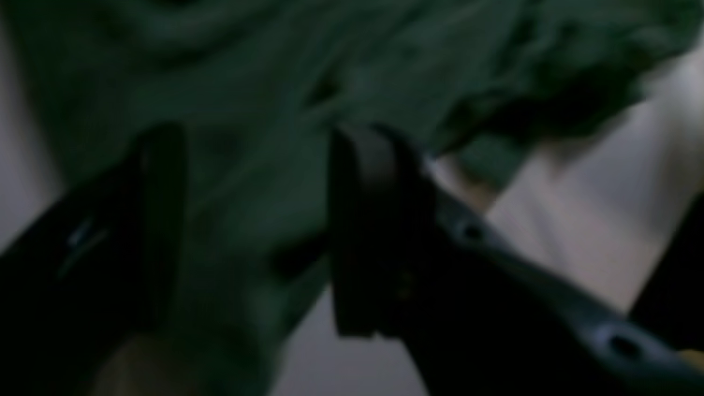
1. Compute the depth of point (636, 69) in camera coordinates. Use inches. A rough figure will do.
14 inches
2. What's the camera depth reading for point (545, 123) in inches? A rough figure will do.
12 inches
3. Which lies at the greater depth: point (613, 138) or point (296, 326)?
point (613, 138)
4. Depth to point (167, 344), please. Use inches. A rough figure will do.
7 inches
